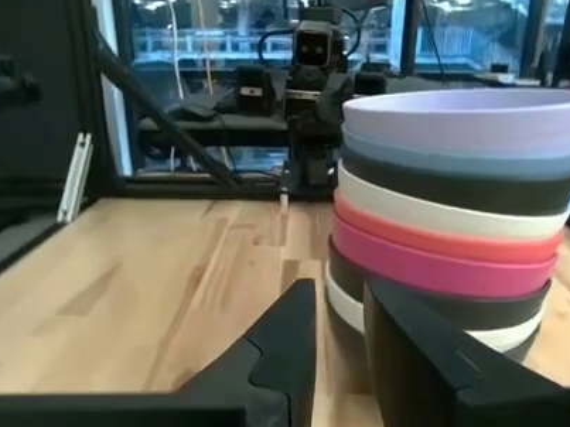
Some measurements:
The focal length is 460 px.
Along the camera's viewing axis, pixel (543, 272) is 254 millimeters out.
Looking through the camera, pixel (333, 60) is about 572 millimeters away.
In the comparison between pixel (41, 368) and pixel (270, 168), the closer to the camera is pixel (41, 368).
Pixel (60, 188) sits 798 millimeters from the camera.
